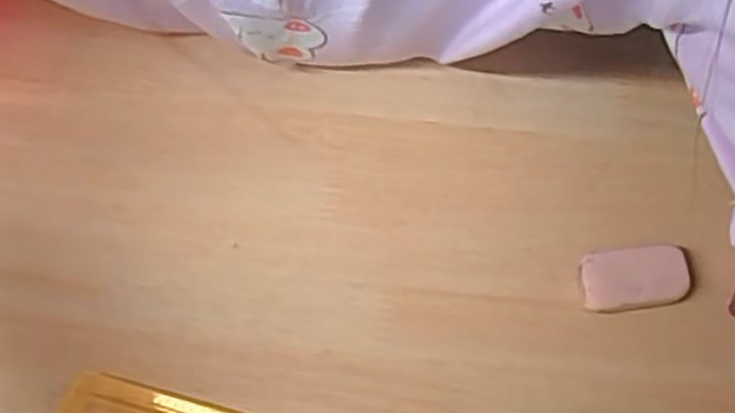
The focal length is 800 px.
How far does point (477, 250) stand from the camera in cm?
35.4

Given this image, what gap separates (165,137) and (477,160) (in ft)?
0.486

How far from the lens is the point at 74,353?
13.71 inches

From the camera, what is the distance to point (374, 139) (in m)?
0.386

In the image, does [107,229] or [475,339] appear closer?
[475,339]

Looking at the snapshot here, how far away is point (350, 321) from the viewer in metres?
0.345

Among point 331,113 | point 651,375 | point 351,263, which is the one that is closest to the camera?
point 651,375

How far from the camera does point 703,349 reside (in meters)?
0.320

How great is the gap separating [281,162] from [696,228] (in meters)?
0.195

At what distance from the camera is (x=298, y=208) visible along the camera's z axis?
0.374 m

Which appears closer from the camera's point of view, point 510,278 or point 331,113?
point 510,278

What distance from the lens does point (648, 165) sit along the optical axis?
1.198 ft

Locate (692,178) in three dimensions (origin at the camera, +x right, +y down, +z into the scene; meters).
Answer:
(0.151, -0.013, 0.356)

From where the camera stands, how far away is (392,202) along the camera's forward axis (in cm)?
36.9

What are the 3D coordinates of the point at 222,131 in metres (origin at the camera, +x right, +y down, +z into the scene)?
(-0.068, -0.036, 0.398)

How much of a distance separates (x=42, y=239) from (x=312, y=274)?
0.401ft

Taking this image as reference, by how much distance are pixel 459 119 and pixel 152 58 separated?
0.158 m

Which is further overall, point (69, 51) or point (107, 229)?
point (69, 51)

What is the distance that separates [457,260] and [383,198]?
0.046m

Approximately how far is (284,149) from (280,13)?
0.089m

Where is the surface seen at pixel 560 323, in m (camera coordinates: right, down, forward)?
(0.083, 0.050, 0.334)

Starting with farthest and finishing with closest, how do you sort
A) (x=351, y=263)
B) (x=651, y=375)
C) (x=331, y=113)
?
(x=331, y=113)
(x=351, y=263)
(x=651, y=375)

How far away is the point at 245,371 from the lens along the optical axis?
33.9cm
